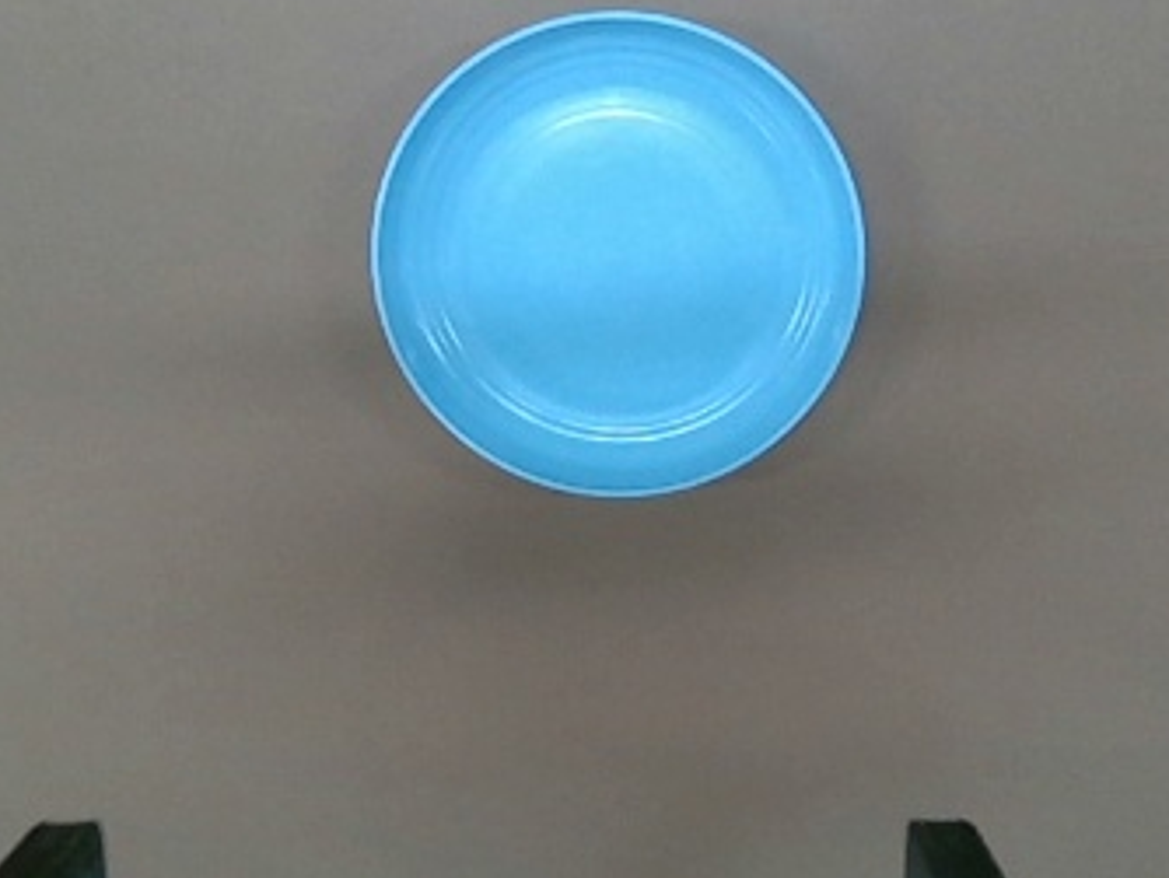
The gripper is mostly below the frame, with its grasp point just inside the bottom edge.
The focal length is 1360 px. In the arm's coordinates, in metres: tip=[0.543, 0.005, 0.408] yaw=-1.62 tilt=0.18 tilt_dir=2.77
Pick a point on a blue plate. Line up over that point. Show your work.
Blue plate: pixel (621, 253)
Going straight down, the gripper lands at: (625, 234)
Gap right in the picture ≈ -0.003 m
Gap up in the picture ≈ -0.008 m
Picture right, in the arm's axes = (cos(yaw), sin(yaw)) = (cos(-1.62), sin(-1.62)) = (-0.049, -0.999)
Picture up, in the arm's axes = (-sin(yaw), cos(yaw)) = (0.999, -0.049)
Move = gap right · picture right + gap up · picture up = -0.003 · (-0.049, -0.999) + (-0.008) · (0.999, -0.049) = (-0.008, 0.003) m
New position = tip + move = (0.543, 0.005) + (-0.008, 0.003) = (0.535, 0.008) m
Length of the move = √((-0.008)² + 0.003²) = 0.009 m
Lined up to begin with (within 0.02 m)? 0.009 < 0.02, so yes
